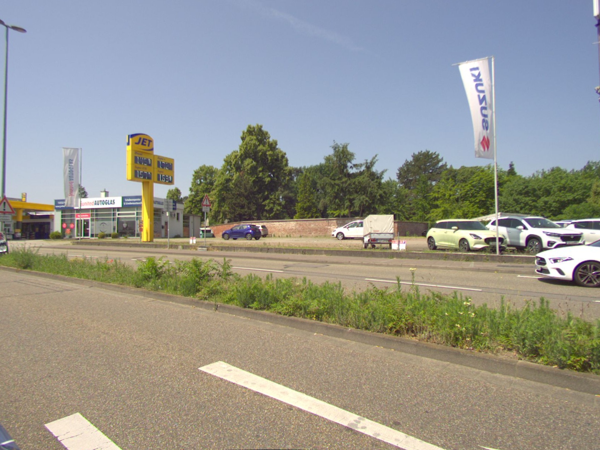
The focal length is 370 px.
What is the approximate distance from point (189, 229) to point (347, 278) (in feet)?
180

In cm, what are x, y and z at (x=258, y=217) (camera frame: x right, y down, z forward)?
(-629, -110, 5535)

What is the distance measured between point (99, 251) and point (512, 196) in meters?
64.9

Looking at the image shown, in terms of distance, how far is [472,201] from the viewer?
249ft

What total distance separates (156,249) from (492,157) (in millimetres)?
20850

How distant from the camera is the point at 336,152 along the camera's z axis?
43896 mm

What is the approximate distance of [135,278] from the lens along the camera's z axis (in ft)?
28.7

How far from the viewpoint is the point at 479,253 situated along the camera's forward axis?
1591 cm

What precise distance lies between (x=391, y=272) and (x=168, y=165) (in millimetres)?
22238

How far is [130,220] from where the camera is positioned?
40.9 m

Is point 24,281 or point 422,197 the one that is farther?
point 422,197

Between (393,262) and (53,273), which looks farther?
(393,262)

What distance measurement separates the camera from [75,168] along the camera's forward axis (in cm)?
3078

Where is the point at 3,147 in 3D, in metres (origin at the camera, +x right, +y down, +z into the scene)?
(-12.94, -3.30, 15.43)

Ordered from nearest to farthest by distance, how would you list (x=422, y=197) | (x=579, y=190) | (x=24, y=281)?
(x=24, y=281)
(x=579, y=190)
(x=422, y=197)

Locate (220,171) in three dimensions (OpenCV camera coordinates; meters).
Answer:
(-16.28, -10.67, 75.17)

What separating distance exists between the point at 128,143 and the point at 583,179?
68.0 metres

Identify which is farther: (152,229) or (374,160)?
(374,160)

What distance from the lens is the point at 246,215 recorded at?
53.2m

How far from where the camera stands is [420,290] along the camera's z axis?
8960 millimetres

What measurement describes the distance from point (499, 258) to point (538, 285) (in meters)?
5.65

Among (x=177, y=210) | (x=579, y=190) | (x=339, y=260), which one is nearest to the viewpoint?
(x=339, y=260)

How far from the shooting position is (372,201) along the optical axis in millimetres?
43108
